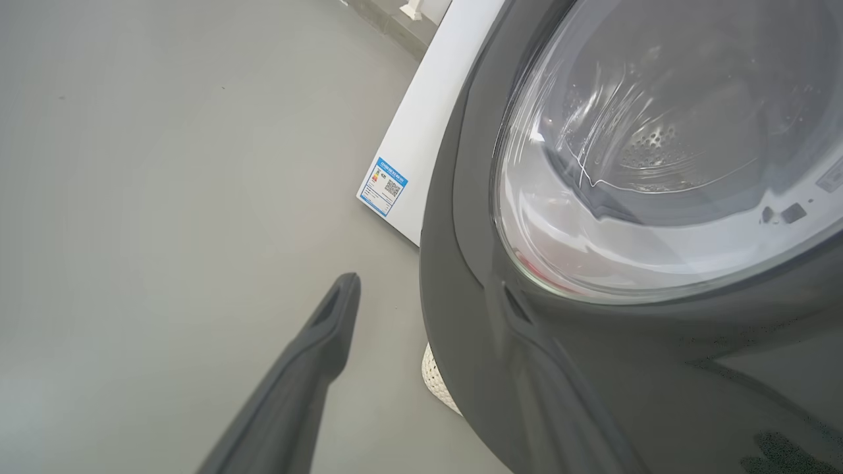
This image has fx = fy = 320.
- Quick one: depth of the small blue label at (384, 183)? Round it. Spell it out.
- Sixty centimetres.
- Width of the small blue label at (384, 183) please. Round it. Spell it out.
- Six centimetres.
